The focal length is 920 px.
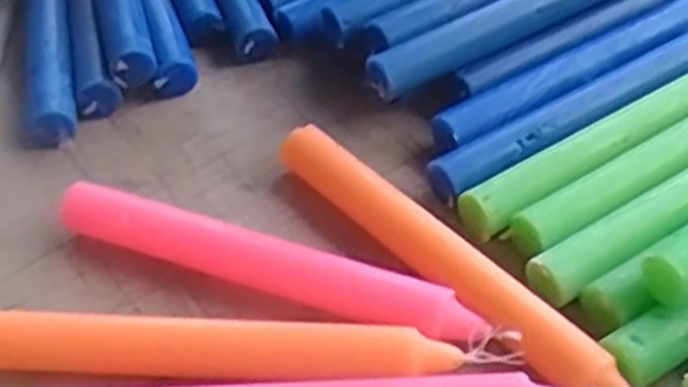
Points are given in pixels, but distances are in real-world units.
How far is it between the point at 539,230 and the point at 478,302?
0.137 feet

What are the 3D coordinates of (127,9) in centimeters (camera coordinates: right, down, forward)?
(-9.6, -8.1, 40.7)

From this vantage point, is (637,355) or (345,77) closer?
(637,355)

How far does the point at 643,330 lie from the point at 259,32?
21.2 cm

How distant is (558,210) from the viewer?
34.0 cm

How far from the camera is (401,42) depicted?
14.97 inches

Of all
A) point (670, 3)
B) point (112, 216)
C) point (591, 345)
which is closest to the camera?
point (591, 345)

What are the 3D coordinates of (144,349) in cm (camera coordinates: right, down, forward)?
(-6.7, 5.2, 30.6)

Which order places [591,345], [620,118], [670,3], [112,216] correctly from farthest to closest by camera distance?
[670,3] → [620,118] → [112,216] → [591,345]

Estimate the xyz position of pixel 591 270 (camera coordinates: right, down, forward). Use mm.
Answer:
(86, 27, 322)

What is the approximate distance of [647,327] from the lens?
300 mm

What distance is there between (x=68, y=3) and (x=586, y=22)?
23.5cm

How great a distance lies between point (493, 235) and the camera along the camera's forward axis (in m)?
0.345

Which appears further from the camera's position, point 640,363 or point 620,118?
point 620,118

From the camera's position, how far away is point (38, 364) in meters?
0.305

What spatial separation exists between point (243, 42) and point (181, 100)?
38 mm

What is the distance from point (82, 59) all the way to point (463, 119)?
164 mm

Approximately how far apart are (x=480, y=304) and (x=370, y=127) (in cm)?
11.3

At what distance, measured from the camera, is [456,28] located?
15.36 inches

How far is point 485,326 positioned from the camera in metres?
0.308

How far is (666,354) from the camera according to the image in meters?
0.298

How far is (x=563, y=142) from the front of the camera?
0.365 meters
